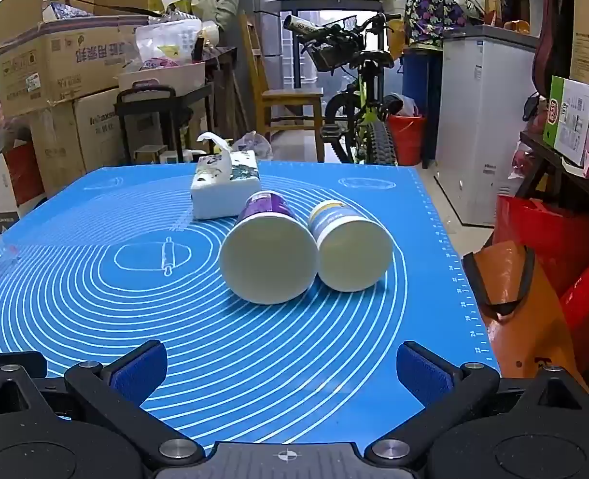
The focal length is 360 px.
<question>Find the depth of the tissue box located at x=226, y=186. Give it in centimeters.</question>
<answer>43.4 centimeters</answer>
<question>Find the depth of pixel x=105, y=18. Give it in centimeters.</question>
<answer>77.7 centimeters</answer>
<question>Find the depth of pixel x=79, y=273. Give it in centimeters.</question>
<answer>35.1 centimeters</answer>
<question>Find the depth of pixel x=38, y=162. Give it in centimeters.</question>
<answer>88.9 centimeters</answer>
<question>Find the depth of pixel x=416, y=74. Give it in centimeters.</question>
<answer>191.7 centimeters</answer>
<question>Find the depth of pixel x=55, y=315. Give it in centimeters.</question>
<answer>28.9 centimeters</answer>
